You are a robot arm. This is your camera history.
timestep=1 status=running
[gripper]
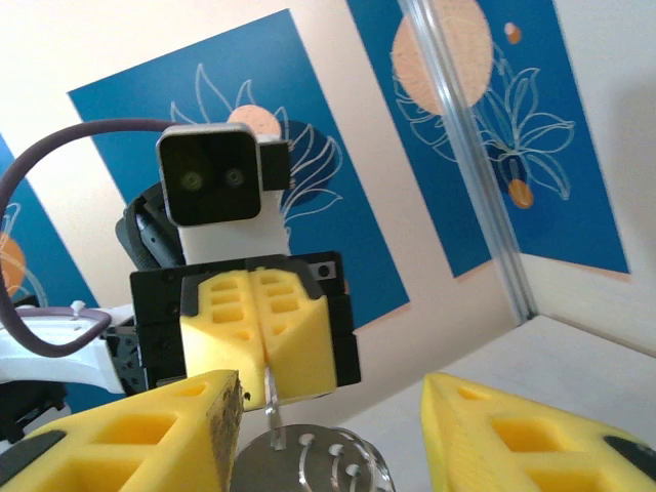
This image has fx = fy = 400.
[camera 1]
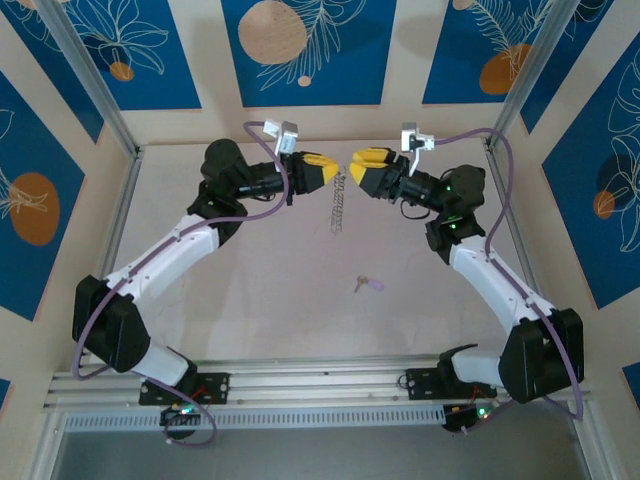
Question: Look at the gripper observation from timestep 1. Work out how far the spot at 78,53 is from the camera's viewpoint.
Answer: 26.4 in

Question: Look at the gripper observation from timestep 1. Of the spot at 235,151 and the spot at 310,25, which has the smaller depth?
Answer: the spot at 235,151

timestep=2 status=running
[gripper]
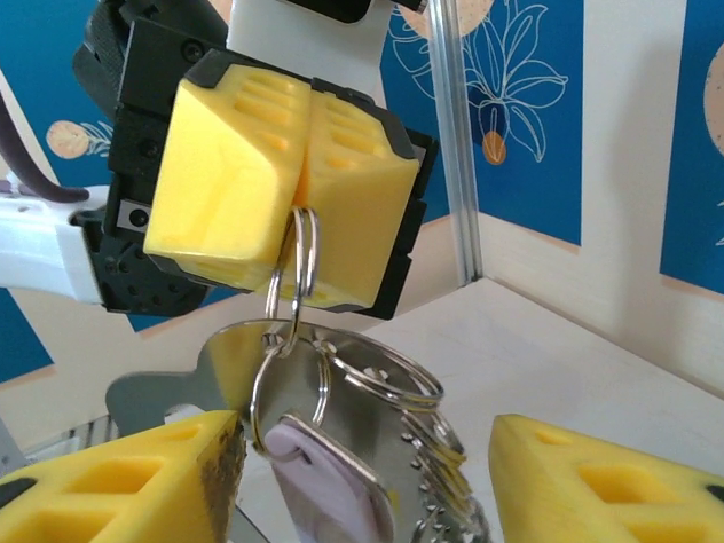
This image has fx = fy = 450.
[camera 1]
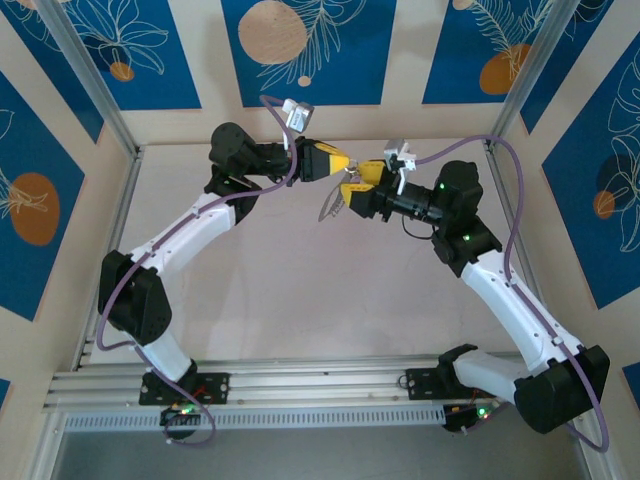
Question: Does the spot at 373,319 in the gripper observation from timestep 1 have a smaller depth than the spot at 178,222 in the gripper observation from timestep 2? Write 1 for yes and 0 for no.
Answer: 0

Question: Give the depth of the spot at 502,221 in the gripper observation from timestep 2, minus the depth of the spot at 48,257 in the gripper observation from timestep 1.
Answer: 5.6 in

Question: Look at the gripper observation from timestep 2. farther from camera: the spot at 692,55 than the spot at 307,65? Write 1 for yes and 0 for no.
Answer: 1

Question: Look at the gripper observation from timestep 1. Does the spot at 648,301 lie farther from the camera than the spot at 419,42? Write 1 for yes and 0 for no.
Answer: 0

